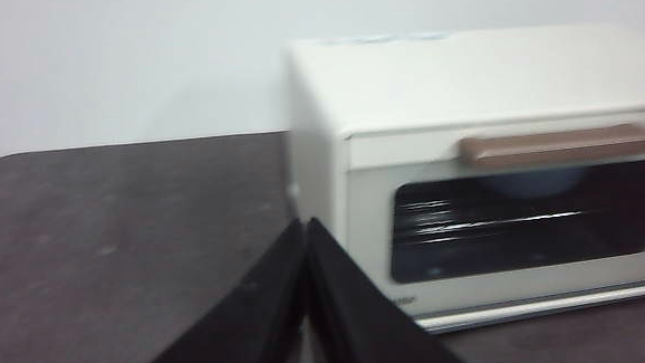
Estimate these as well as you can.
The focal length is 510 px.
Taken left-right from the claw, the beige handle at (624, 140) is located 0.20 meters to the right.
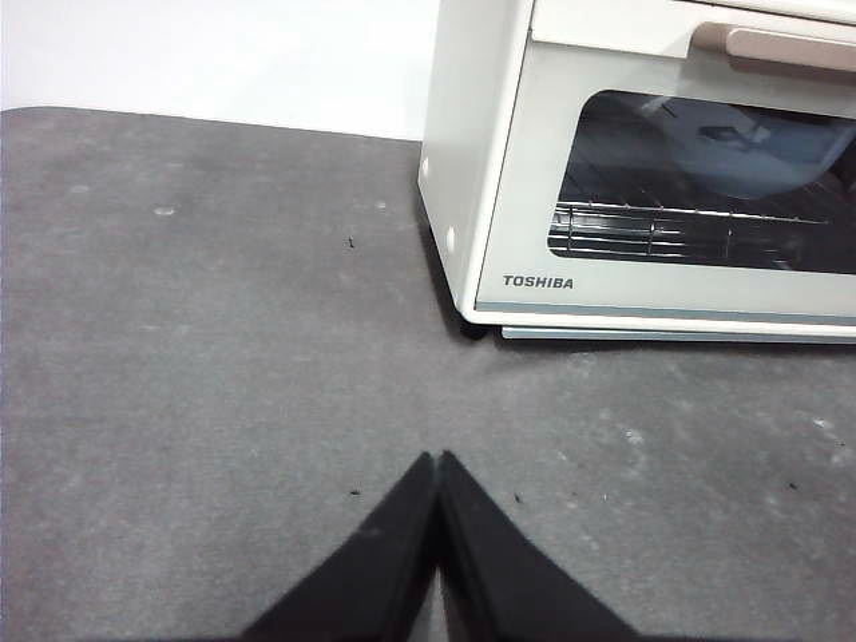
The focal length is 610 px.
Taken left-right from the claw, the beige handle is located 0.13 meters to the right.
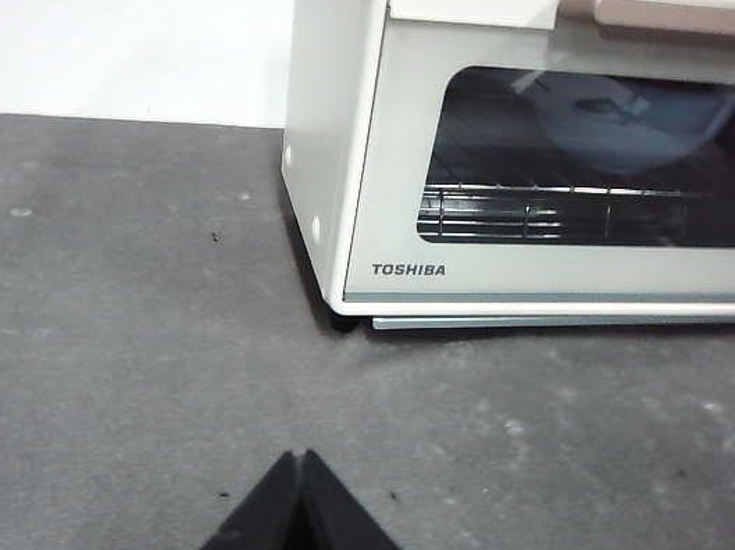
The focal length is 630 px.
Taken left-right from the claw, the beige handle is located 0.12 meters to the right.
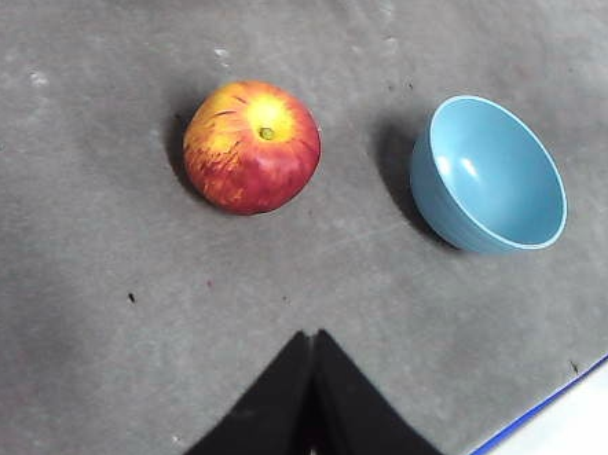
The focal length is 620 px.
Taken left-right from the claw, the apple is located 0.03 meters to the left.
